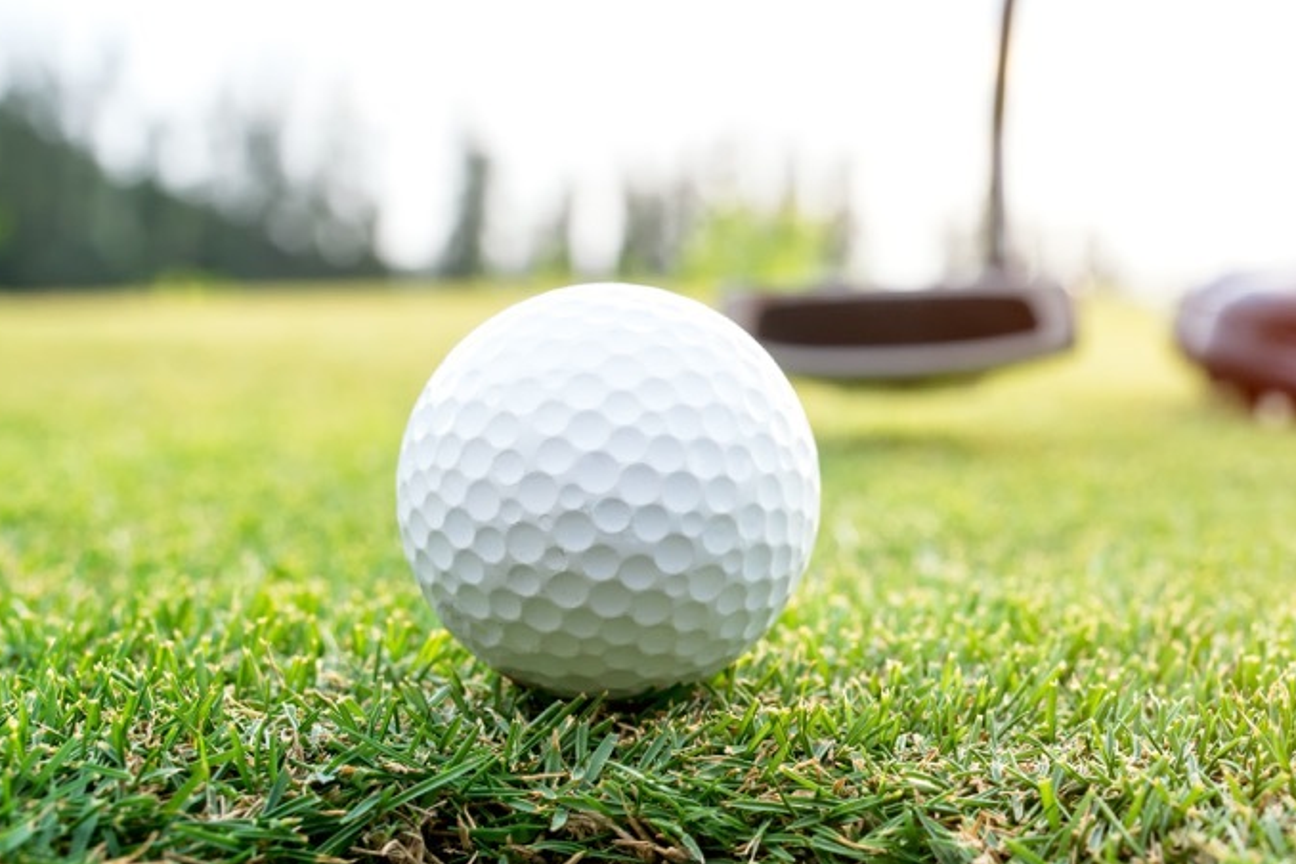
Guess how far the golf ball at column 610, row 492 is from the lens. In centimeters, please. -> 21.2 cm.
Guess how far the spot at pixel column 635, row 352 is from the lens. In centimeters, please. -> 22.0 cm.
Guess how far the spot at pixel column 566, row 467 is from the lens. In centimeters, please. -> 21.3 cm.
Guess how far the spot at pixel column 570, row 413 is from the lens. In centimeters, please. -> 21.5 cm.
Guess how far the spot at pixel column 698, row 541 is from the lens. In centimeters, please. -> 21.2 cm.
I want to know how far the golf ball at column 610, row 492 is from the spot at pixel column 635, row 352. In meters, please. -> 0.017 m.
